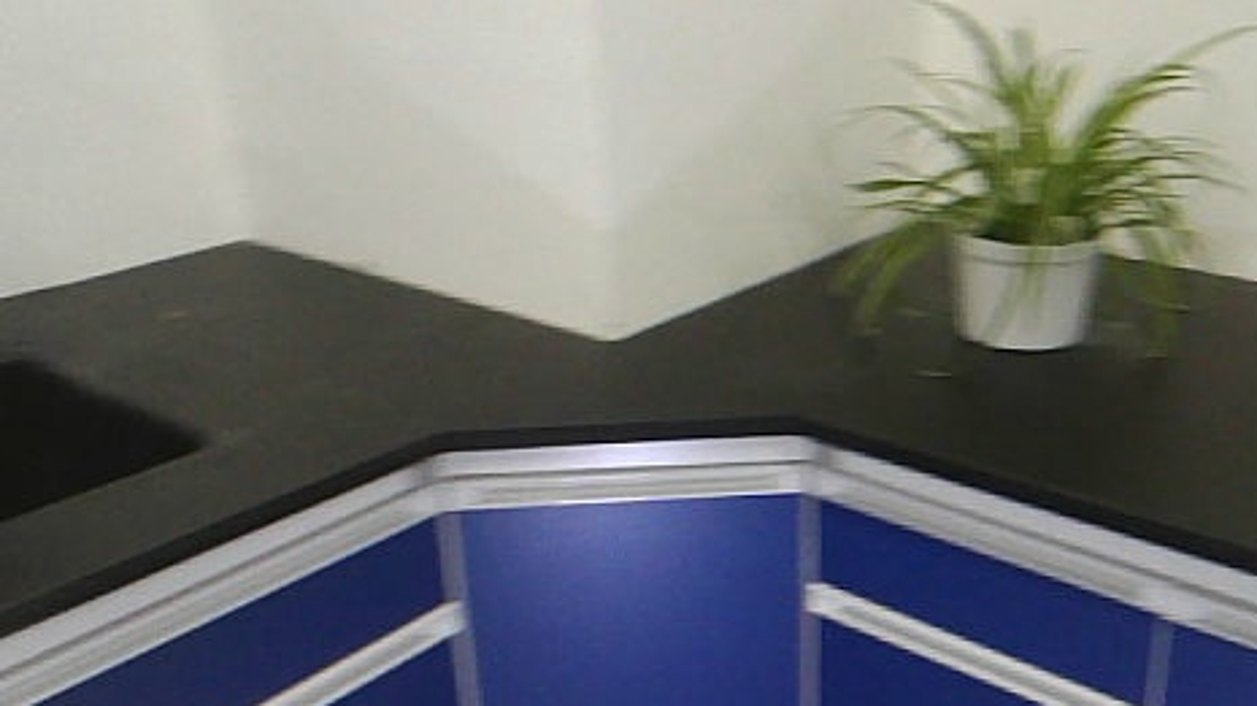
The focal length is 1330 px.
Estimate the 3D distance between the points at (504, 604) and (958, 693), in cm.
49.3
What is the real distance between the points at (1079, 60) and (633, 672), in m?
1.015
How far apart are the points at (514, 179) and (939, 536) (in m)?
0.646
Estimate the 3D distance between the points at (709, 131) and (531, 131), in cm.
22.4
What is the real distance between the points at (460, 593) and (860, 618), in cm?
43.1
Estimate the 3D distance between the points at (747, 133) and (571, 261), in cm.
30.6
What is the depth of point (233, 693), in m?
1.249
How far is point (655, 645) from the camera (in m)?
1.488
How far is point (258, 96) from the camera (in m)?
1.803
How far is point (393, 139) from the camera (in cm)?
164.4
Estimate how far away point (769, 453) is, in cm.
140.7
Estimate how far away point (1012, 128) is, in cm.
149.5
